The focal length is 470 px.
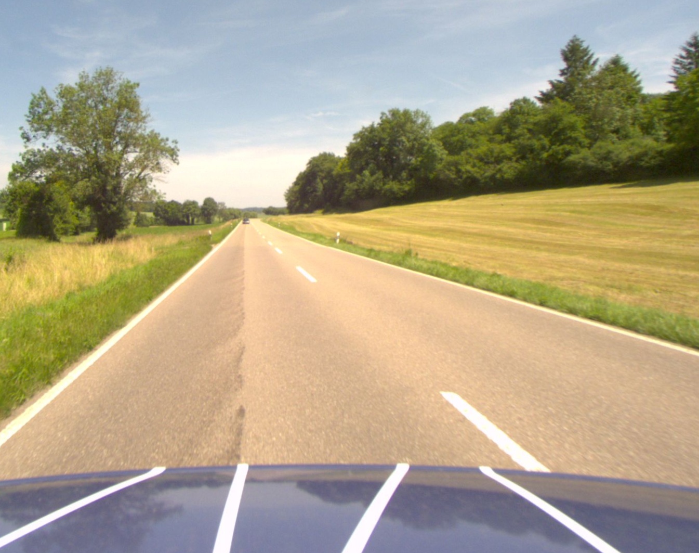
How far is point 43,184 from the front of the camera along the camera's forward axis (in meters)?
54.0

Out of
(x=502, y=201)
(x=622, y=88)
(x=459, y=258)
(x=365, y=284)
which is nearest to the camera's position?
(x=365, y=284)

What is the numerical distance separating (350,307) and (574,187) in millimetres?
79919

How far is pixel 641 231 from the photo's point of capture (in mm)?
39574

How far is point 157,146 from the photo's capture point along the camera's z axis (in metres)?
50.6

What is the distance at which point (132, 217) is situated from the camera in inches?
2104

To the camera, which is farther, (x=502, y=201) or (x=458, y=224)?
(x=502, y=201)

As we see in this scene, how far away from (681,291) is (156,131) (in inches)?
2278

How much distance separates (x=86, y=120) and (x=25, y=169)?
10621mm

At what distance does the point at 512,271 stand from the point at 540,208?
3682cm

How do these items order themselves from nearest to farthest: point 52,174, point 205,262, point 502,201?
point 205,262 < point 52,174 < point 502,201

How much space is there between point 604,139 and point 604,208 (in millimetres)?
41882

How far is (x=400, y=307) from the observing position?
960cm

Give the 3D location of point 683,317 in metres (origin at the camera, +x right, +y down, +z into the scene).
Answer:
(7.68, 0.88, 13.69)

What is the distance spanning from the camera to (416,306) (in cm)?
966

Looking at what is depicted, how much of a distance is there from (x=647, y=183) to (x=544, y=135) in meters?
21.3

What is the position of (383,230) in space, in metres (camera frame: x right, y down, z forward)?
(3.20, -5.48, 57.64)

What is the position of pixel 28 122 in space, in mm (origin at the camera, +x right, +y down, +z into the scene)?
(-36562, -17313, 45998)

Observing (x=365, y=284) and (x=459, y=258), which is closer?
(x=365, y=284)

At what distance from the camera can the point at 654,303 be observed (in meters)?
15.5

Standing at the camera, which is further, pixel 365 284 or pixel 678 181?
pixel 678 181

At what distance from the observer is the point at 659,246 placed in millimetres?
31902

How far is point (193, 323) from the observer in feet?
25.5
